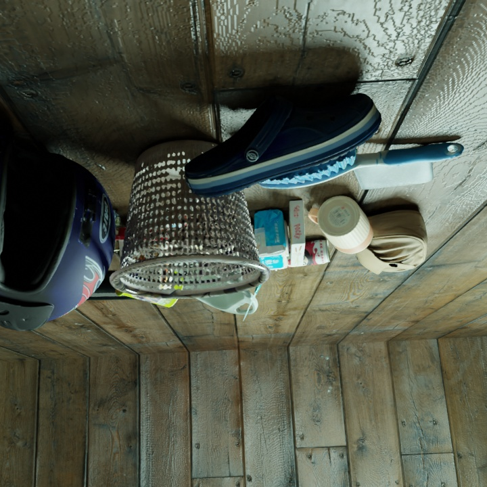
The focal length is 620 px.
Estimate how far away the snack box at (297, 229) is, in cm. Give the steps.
Opposite edges: (297, 199), (297, 266)
Physical span across the view ≈ 12.8 cm
Apparent span = 266 - 199 = 67 px
Depth = focal length * physical span / apparent span = 620 * 12.8 / 67 = 118.4 cm
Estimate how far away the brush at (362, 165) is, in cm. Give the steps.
Opposite edges: (260, 184), (463, 147)
Physical span across the view ≈ 30.0 cm
Apparent span = sqrt((463 - 260)^2 + (184 - 147)^2) = 206 px
Depth = focal length * physical span / apparent span = 620 * 30.0 / 206 = 90.3 cm
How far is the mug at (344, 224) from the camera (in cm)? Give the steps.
Opposite edges: (325, 200), (364, 249)
Physical span across the view ≈ 11.6 cm
Apparent span = sqrt((364 - 325)^2 + (249 - 200)^2) = 63 px
Depth = focal length * physical span / apparent span = 620 * 11.6 / 63 = 114.2 cm
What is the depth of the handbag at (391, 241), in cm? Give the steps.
Opposite edges: (356, 254), (426, 254)
Physical span across the view ≈ 14.2 cm
Apparent span = 426 - 356 = 70 px
Depth = focal length * physical span / apparent span = 620 * 14.2 / 70 = 125.8 cm
